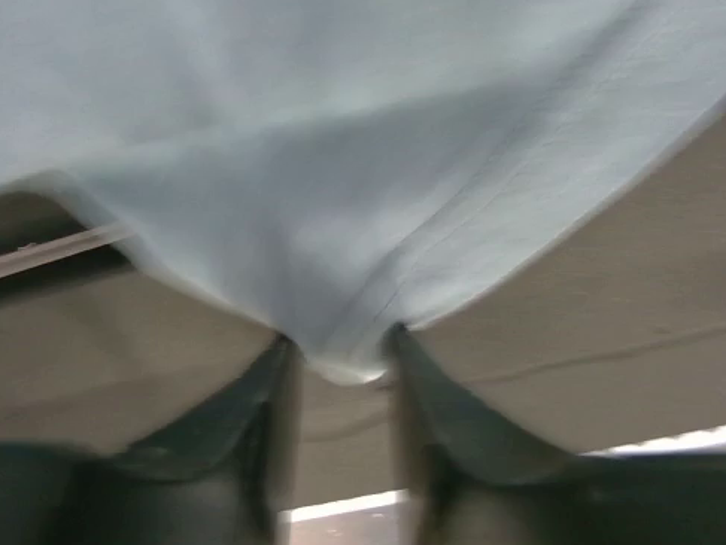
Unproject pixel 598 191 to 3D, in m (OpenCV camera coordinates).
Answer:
(0.050, -0.017, 0.126)

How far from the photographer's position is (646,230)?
0.441ft

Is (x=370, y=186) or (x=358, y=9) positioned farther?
(x=370, y=186)

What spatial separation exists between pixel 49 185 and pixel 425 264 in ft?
0.271

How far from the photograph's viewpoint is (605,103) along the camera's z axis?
11.2 centimetres

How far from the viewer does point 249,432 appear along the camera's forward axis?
3.26 inches

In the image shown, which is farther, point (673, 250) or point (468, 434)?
point (673, 250)

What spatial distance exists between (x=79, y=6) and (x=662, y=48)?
103 mm

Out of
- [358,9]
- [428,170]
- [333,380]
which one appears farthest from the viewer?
[333,380]

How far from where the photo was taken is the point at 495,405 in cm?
17.4

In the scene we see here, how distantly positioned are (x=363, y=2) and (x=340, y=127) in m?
0.024

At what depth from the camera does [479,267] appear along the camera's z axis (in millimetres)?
137

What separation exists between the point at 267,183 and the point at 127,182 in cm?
3.0

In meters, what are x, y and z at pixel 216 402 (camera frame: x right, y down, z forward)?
(-0.024, 0.021, 0.096)

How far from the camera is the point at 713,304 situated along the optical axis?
151 mm

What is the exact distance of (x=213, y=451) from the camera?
2.94 inches

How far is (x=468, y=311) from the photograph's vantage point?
0.148 metres

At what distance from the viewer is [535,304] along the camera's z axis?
0.148 metres

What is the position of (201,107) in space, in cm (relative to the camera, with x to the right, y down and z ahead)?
(-3.1, -3.2, 11.2)

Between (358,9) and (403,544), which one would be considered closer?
(358,9)

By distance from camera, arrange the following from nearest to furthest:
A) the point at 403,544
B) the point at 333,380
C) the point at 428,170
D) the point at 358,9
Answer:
1. the point at 358,9
2. the point at 428,170
3. the point at 333,380
4. the point at 403,544

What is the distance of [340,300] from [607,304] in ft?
0.223

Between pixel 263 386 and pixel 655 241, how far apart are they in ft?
0.316
